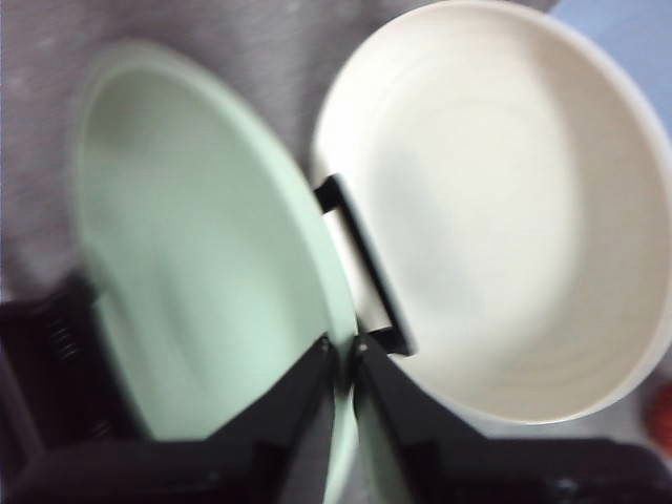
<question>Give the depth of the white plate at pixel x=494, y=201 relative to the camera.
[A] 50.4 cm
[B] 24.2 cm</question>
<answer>B</answer>
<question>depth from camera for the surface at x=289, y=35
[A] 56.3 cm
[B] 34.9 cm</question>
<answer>B</answer>
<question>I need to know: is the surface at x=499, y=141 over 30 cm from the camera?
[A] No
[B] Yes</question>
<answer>A</answer>
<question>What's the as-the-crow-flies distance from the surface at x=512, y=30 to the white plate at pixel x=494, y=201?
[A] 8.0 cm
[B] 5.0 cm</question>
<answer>A</answer>
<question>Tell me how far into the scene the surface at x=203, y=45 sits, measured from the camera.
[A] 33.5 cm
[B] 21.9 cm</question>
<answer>A</answer>
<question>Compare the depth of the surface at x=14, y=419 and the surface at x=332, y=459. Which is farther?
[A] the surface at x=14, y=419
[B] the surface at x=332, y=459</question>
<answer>A</answer>
